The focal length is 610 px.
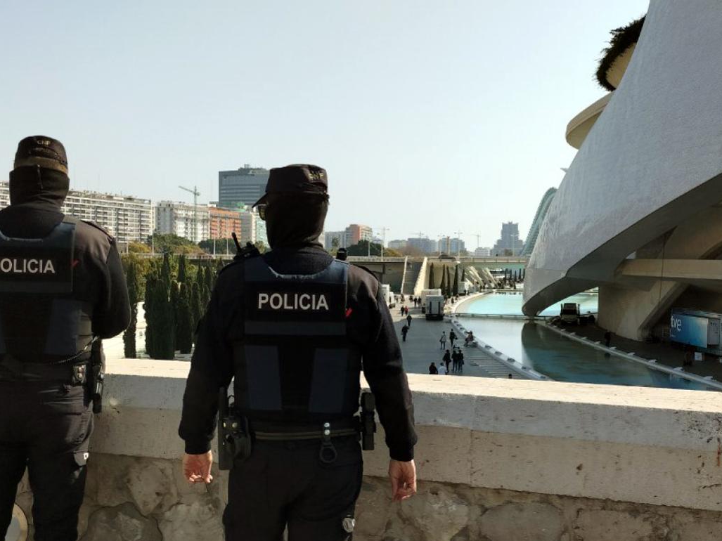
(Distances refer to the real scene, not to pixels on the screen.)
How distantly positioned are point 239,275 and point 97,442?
121 centimetres

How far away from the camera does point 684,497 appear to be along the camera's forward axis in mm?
1949

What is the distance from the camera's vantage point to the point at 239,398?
6.06ft

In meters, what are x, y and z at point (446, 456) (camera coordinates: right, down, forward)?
(0.30, 0.66, 2.16)

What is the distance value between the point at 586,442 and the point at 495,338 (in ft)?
98.4

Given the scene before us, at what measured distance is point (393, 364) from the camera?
1.81m

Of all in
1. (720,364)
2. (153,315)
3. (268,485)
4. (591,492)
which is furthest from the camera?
(153,315)

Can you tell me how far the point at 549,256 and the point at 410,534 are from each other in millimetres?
27967

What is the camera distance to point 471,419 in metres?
2.13

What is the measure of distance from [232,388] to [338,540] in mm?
862

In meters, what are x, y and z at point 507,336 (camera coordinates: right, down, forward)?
(7.76, 3.51, 31.83)

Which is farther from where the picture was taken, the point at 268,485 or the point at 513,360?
the point at 513,360

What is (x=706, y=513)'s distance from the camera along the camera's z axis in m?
1.96

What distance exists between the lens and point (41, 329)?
82.5 inches

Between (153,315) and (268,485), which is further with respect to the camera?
(153,315)

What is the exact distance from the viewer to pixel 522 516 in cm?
213

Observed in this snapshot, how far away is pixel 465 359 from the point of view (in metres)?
23.9

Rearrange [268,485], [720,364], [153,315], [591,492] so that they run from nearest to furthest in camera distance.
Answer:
[268,485], [591,492], [720,364], [153,315]

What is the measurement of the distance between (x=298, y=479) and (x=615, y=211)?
21.5 meters

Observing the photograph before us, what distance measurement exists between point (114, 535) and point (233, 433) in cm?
116

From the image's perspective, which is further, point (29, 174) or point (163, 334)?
point (163, 334)

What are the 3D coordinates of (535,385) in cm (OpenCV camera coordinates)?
(68, 45, 236)

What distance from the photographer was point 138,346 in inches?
1331
